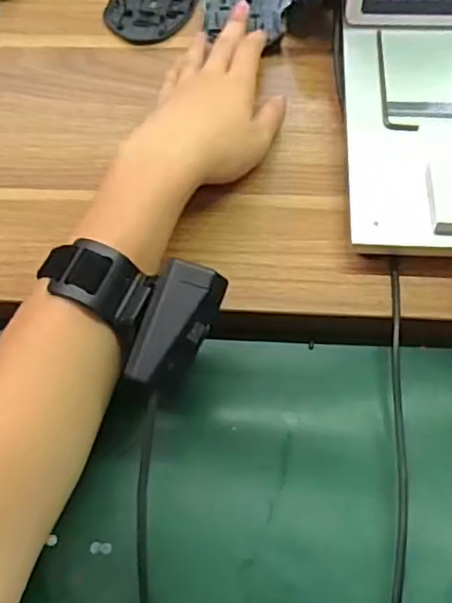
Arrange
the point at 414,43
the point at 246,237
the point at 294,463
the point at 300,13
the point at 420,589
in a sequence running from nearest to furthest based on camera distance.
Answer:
the point at 420,589 → the point at 294,463 → the point at 246,237 → the point at 414,43 → the point at 300,13

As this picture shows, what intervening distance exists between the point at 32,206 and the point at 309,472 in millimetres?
258

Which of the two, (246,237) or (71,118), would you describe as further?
(71,118)

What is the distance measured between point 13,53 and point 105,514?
388 millimetres

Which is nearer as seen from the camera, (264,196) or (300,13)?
(264,196)

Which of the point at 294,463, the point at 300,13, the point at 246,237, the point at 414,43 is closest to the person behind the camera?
the point at 294,463

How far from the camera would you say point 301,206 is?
42.2cm

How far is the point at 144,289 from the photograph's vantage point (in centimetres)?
33.5

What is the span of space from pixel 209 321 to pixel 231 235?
95 mm

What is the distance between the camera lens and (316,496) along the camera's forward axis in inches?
13.70

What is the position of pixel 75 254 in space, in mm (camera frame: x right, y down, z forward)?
(-83, -25, 332)

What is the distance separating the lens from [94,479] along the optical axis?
1.168 ft

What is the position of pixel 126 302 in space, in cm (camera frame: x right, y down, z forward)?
(-5.5, 0.0, 33.2)

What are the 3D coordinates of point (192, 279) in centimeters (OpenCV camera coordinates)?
(-1.8, -1.2, 32.3)

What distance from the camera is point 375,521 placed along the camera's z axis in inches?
13.40

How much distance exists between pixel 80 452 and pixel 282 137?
27.0 cm

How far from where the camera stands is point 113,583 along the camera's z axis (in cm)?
33.3

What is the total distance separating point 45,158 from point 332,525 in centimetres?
32.2

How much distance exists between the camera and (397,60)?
45.4cm

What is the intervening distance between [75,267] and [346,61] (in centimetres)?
26.9

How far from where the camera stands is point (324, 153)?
44.6 centimetres

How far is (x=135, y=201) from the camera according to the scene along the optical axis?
0.343 m

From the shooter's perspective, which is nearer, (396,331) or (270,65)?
(396,331)
